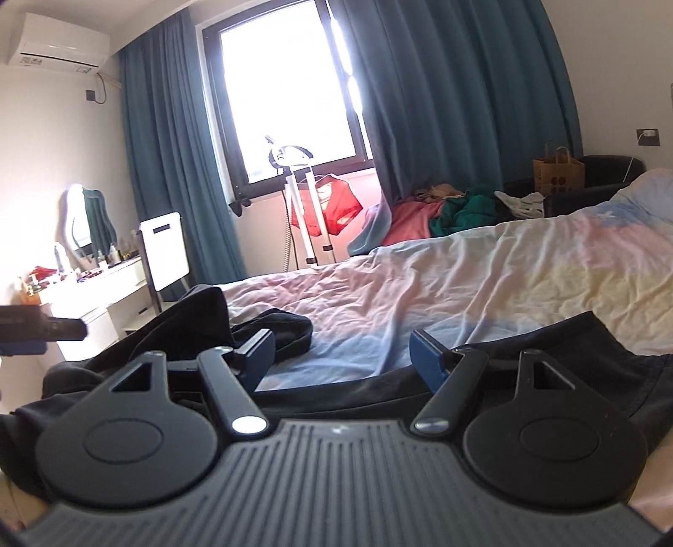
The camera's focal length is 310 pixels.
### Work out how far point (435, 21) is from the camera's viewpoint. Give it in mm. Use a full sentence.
Along the camera's viewing axis, point (435, 21) is 1410 millimetres out.

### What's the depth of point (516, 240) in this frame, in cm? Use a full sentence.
The z-distance from the camera to point (516, 240) is 68.7 centimetres.

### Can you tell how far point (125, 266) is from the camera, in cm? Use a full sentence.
The distance between the lens and point (125, 266) is 138.7 centimetres.

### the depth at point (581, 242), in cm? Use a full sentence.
Point (581, 242) lies at roughly 57.5 centimetres from the camera.

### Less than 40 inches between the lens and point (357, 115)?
no

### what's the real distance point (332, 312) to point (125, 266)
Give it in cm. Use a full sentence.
Between point (332, 312) and point (125, 266), the distance is 138.1 centimetres.

